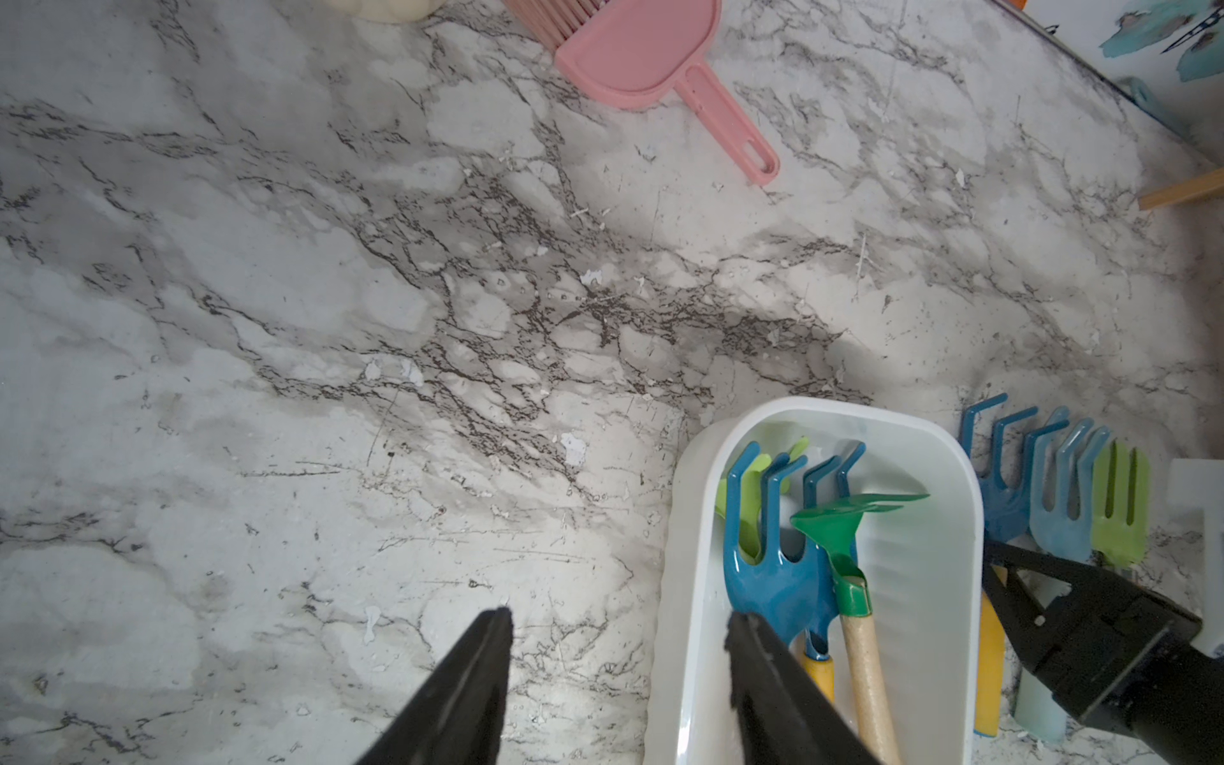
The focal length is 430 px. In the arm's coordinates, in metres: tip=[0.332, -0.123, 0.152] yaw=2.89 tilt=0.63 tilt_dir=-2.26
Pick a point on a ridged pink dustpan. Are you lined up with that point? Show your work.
Ridged pink dustpan: at (631, 49)
Where the gripper would land if lowered vertically: (539, 515)
Error right in the image ~ 0.047 m
Error up in the image ~ 0.244 m
Image right, in the arm's axes = (cos(yaw), sin(yaw)) = (cos(2.89), sin(2.89)) = (-0.969, 0.249)
Image up, in the arm's axes = (-sin(yaw), cos(yaw)) = (-0.249, -0.969)
Move = error right * image right + error up * image up = 0.047 * (-0.969, 0.249) + 0.244 * (-0.249, -0.969) = (-0.106, -0.225) m
New position = tip + move = (0.332, -0.123) + (-0.106, -0.225) = (0.226, -0.348) m
Distance to move = sqrt((-0.106)**2 + (-0.225)**2) = 0.249 m
Lined up (within 0.02 m)? 0.249 >= 0.02, so no
